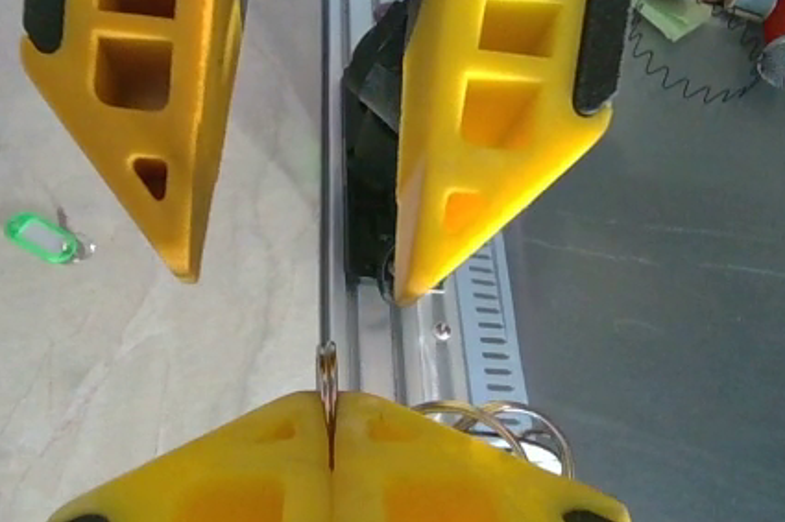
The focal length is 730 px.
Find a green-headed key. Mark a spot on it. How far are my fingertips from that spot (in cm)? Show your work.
Where the fingertips would meet: at (331, 437), depth ≈ 9.3 cm
Green-headed key: at (45, 237), depth ≈ 46.5 cm
Ahead = object depth − fingertip depth = 46.5 − 9.3 = 37.2 cm
Right of the fingertips ≈ -18.1 cm
Down from the fingertips ≈ 1.2 cm
Distance = √(ahead² + right² + down²) = √(37.2² + (-18.1)² + 1.2²) = 41.4 cm
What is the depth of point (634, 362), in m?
0.505
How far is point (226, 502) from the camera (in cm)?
7.2
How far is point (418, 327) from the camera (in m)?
0.485
